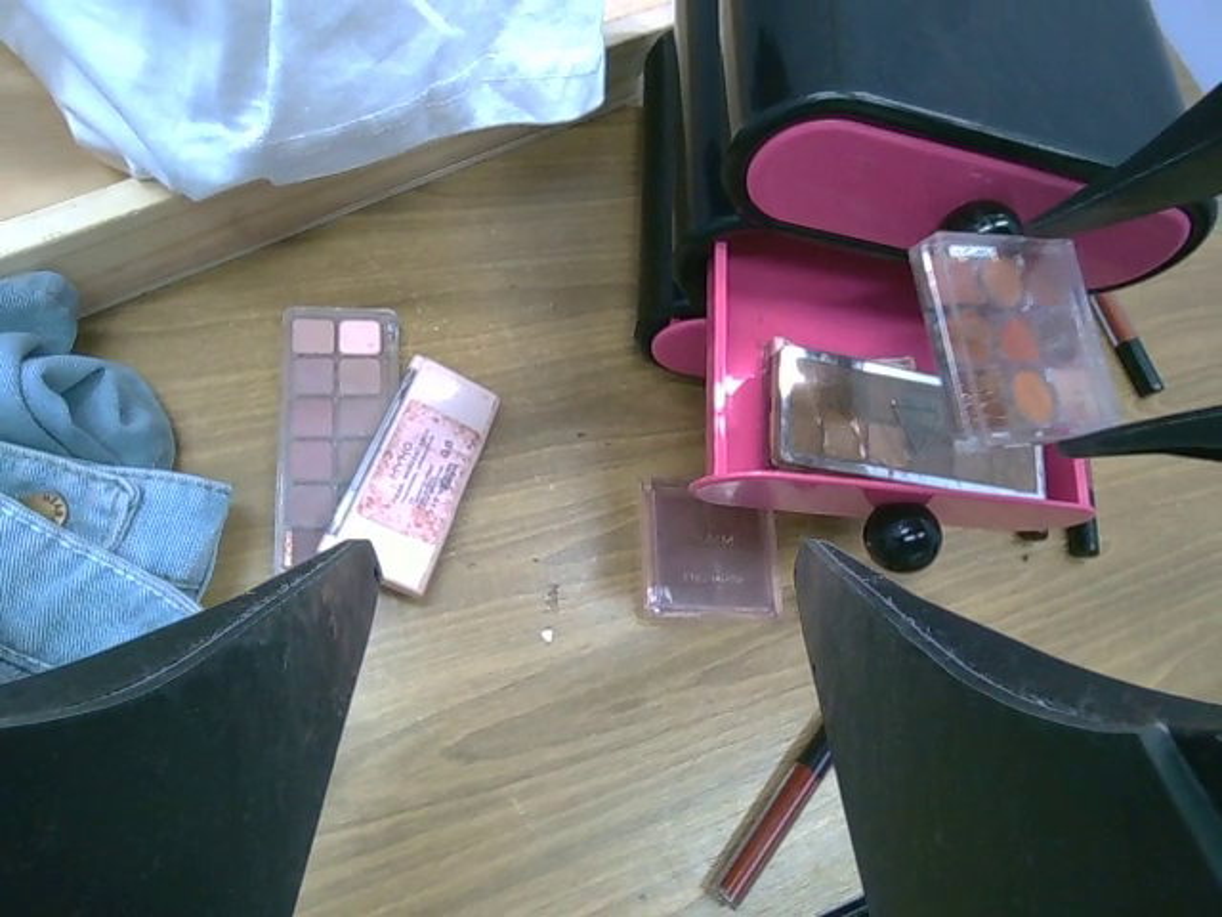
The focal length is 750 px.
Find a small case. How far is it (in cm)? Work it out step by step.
Position in the image: (1020, 358)
Edges: (986, 235), (1045, 443)
Apparent size = √((1045 - 986)² + (443 - 235)²) = 216 px
Physical size ≈ 7.2 cm
Depth = focal length · physical size / apparent size = 750 · 7.2 / 216 = 25.0 cm
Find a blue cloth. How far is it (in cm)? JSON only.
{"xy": [73, 405], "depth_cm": 28.2}
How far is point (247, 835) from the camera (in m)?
0.099
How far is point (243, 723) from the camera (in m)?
0.098
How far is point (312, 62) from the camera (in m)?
0.156
